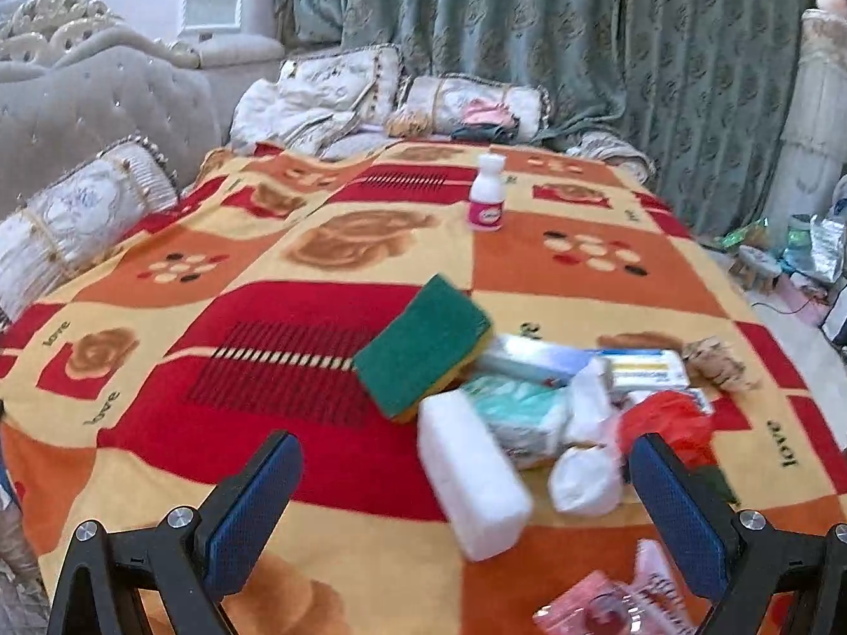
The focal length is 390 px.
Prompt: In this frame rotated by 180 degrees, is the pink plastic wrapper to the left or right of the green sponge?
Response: left

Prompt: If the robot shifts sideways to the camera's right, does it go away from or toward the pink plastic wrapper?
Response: toward

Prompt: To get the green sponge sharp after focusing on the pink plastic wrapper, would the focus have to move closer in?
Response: no

